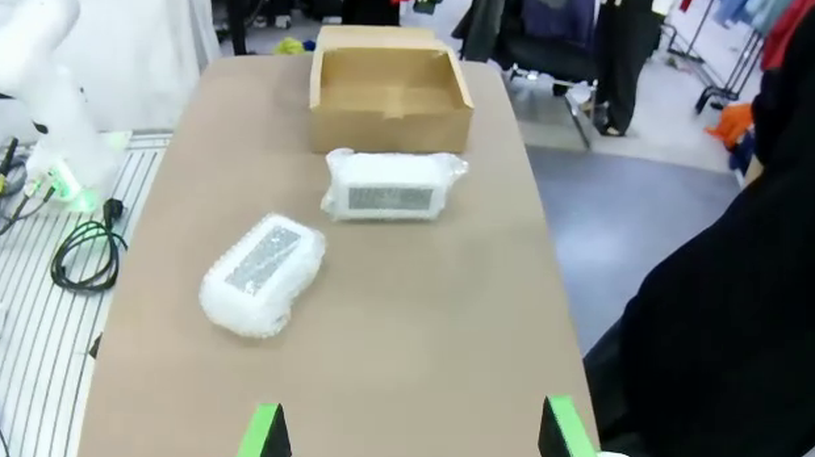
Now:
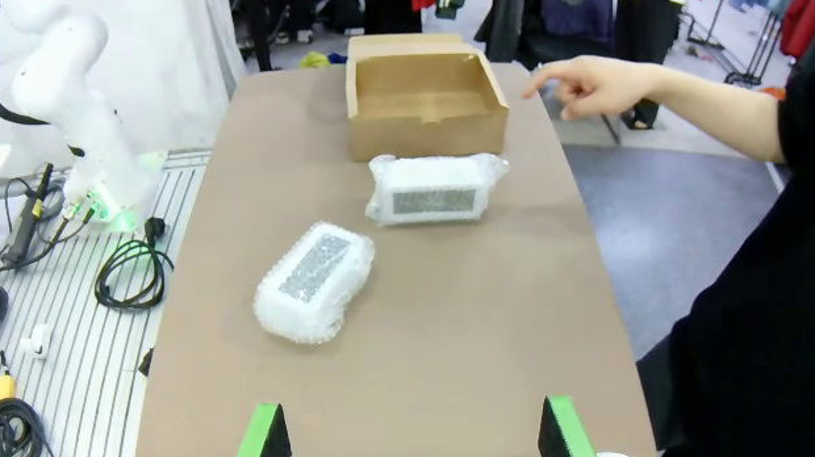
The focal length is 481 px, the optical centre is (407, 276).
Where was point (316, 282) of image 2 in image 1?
[263, 275]
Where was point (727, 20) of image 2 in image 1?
[710, 34]
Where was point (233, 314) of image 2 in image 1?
[181, 302]
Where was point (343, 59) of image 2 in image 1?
[314, 48]
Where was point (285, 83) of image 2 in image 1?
[253, 69]
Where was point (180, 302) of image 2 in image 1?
[130, 289]
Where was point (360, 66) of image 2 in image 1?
[327, 56]
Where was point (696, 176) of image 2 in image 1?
[665, 186]
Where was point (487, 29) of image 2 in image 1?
[465, 26]
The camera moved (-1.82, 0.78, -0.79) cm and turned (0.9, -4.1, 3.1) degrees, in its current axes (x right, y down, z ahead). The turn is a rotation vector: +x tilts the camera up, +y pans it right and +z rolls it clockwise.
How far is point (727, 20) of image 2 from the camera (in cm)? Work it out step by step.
Match in image 1: (710, 34)
Lens distortion: too large to triangulate
Estimated depth ~ 346.1 cm
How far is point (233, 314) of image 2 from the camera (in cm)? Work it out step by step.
Match in image 1: (181, 302)
Lens distortion: too large to triangulate
Estimated depth ~ 57.8 cm
